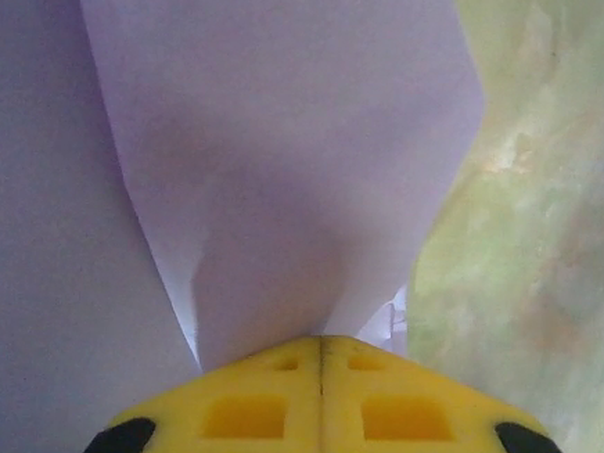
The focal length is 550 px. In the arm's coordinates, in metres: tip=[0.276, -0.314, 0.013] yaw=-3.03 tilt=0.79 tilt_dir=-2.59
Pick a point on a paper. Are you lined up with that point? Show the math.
Paper: at (290, 83)
Going straight down, the gripper lands at: (322, 330)
Gap right in the image: about -0.009 m
Gap up in the image: about 0.043 m
Image right, in the arm's axes = (cos(yaw), sin(yaw)) = (cos(-3.03), sin(-3.03)) = (-0.994, -0.111)
Image up, in the arm's axes = (-sin(yaw), cos(yaw)) = (0.111, -0.994)
Move = gap right * image right + gap up * image up = -0.009 * (-0.994, -0.111) + 0.043 * (0.111, -0.994) = (0.014, -0.042) m
New position = tip + move = (0.276, -0.314) + (0.014, -0.042) = (0.290, -0.356) m
Length of the move = sqrt(0.014^2 + (-0.042)^2) = 0.044 m
Lined up (within 0.02 m)? 0.044 >= 0.02, so no
